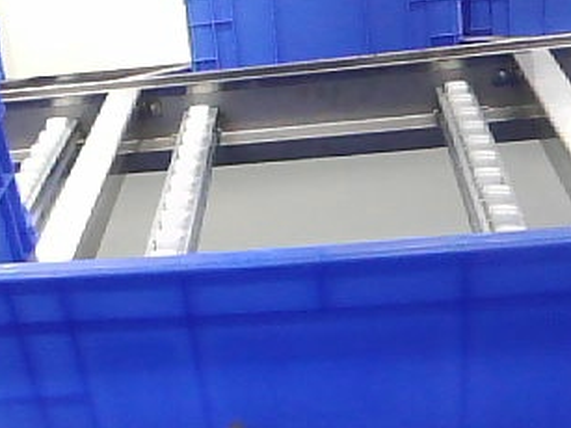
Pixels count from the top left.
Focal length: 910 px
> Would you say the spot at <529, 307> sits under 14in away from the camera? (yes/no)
no
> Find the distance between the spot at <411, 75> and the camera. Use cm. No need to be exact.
113cm
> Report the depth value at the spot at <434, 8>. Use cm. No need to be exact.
151cm
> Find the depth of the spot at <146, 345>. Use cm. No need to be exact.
48cm
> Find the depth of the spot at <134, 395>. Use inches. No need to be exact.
19in
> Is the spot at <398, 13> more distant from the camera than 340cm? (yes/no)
no
